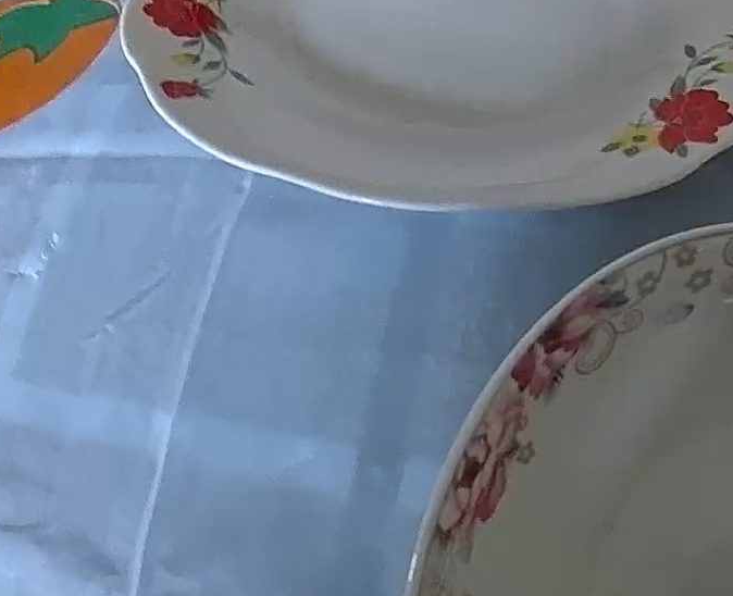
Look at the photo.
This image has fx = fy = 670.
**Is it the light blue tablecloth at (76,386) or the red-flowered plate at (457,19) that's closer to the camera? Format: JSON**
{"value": "light blue tablecloth"}

